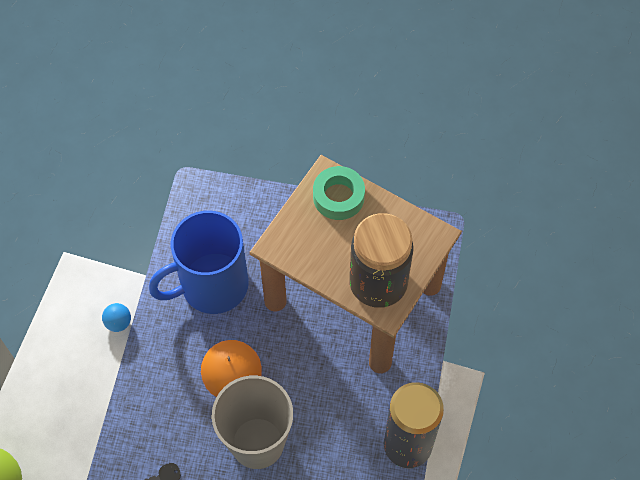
Say the depth of the mug at pixel 206,252. -> About 4.3 ft.
Say the depth of the ball at pixel 116,317. -> About 4.1 ft.
Say the depth of the cup at pixel 253,420. -> About 4.1 ft.
Say the depth of the spot at 375,434. -> About 4.1 ft.
Say the depth of the spot at 595,419. -> About 6.5 ft.
Say the depth of the spot at 256,426. -> About 4.1 ft.
The spot at 520,50 to the cup at pixel 253,420, how far? -> Just about 4.4 ft.
